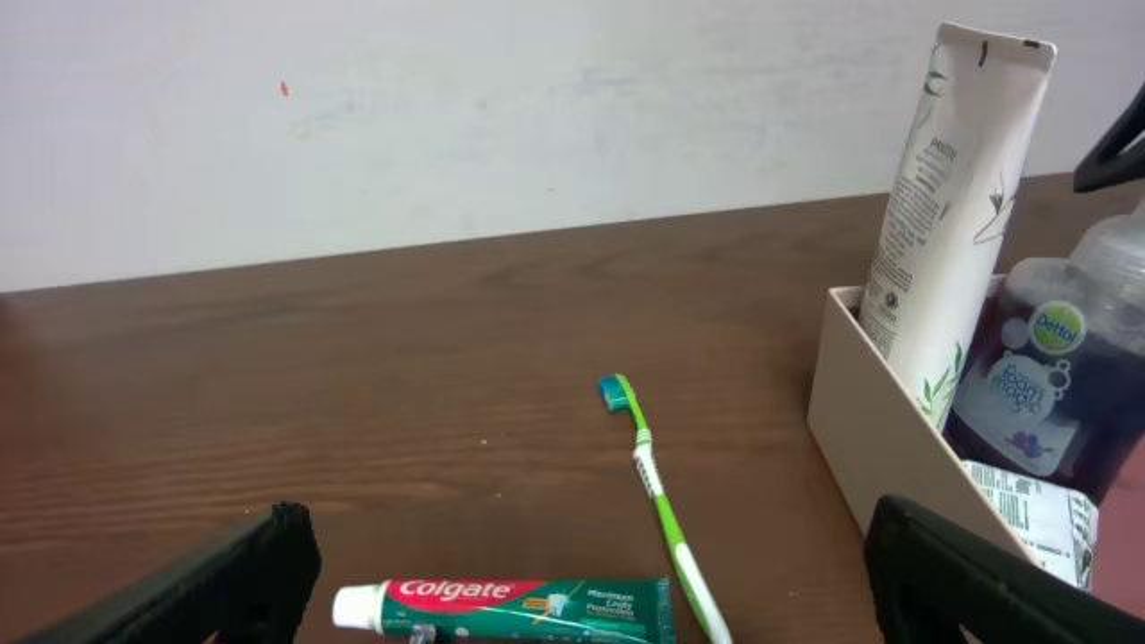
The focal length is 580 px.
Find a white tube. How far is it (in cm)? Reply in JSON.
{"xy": [988, 74], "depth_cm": 20.6}
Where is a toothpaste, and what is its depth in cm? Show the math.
Position in the image: (569, 610)
Edge pixels: (333, 611), (670, 611)
Span in pixels = 670 - 333 = 337 px
True span: about 14.8 cm
Depth = focal length * true span / span in pixels = 580 * 14.8 / 337 = 25.5 cm
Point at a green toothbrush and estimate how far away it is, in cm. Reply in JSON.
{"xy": [614, 385], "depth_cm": 38.1}
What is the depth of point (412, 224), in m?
0.61
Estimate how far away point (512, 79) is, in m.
0.54
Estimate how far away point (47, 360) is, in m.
0.48
